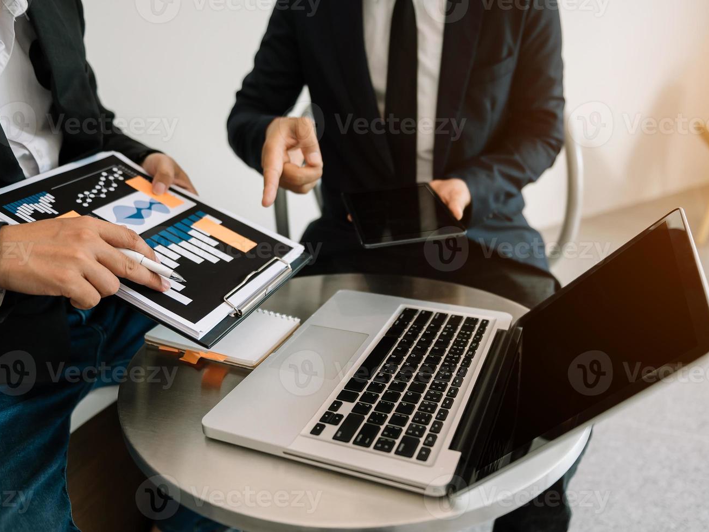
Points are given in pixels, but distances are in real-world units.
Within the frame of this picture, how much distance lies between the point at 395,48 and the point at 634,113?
2407mm

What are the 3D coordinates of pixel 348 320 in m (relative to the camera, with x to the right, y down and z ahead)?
(-0.01, 0.08, 0.87)

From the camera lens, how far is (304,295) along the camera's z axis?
1.01m

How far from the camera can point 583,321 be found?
67 centimetres

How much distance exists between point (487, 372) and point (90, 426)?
73cm

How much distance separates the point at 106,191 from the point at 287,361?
1.27ft

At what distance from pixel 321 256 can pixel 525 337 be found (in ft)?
1.98

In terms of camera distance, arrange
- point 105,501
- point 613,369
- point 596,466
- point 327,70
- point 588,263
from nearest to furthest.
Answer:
point 613,369, point 105,501, point 327,70, point 596,466, point 588,263

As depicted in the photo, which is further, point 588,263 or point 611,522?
point 588,263

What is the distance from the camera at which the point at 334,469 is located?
0.58 m

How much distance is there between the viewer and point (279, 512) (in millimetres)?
549

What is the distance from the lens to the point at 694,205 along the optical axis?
11.2 feet

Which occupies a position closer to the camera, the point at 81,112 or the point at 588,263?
the point at 81,112

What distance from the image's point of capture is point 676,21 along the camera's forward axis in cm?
306

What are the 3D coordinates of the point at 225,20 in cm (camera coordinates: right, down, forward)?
(-43, -82, 188)

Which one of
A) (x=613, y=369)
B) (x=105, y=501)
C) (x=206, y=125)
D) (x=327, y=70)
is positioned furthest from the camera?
(x=206, y=125)

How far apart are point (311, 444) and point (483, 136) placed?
0.92 m

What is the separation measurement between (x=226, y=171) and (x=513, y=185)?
1159 mm

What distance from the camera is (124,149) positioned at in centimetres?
112

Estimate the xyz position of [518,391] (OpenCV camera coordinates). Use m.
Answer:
(0.19, 0.14, 0.66)

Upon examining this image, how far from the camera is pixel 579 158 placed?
4.75ft

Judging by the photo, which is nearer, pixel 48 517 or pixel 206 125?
pixel 48 517

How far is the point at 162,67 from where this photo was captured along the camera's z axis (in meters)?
1.78
